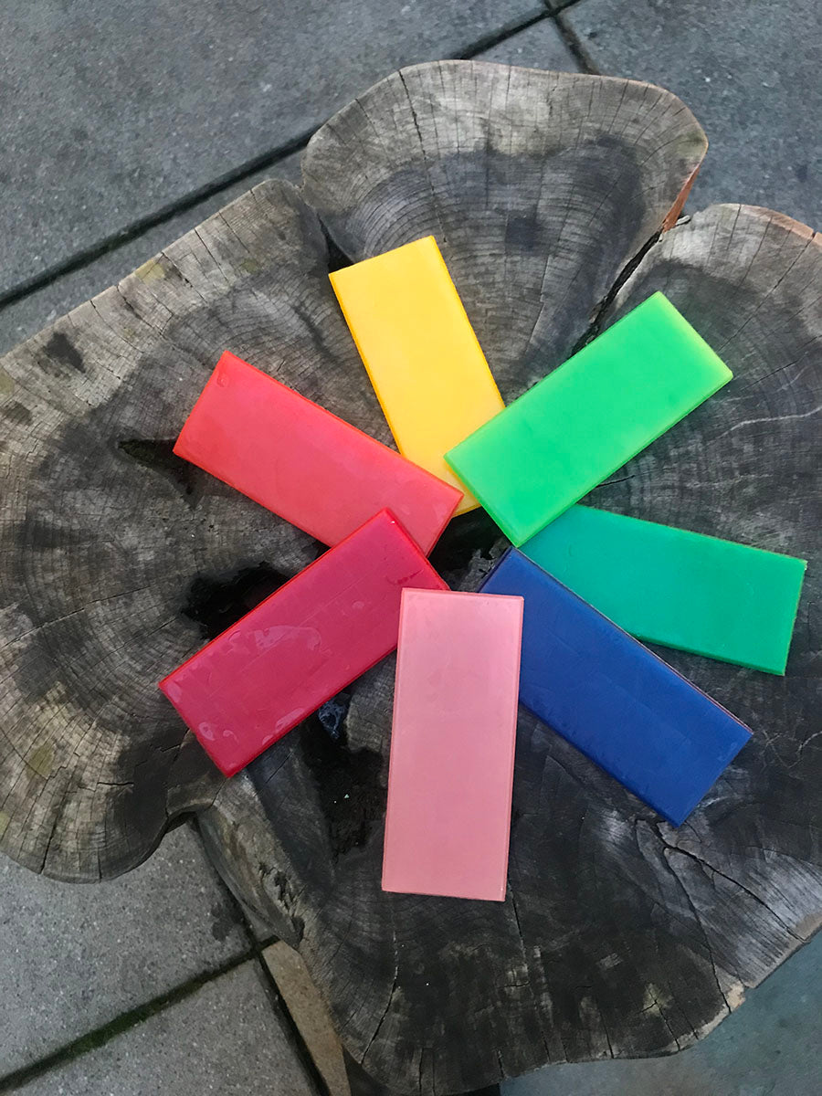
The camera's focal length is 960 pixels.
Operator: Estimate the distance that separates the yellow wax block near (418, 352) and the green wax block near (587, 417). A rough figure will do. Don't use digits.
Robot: nine centimetres
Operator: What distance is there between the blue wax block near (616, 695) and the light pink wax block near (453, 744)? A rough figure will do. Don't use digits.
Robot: eight centimetres
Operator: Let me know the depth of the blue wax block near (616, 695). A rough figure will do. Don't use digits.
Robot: forty-four centimetres
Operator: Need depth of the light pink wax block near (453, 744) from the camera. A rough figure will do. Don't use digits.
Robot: forty-three centimetres
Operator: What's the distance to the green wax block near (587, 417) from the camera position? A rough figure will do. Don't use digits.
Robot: forty-five centimetres
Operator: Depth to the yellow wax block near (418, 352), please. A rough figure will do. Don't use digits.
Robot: forty-five centimetres
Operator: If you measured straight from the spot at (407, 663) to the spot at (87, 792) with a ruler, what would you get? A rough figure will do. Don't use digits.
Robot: fifteen centimetres
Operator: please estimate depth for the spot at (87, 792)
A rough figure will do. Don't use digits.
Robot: forty-three centimetres
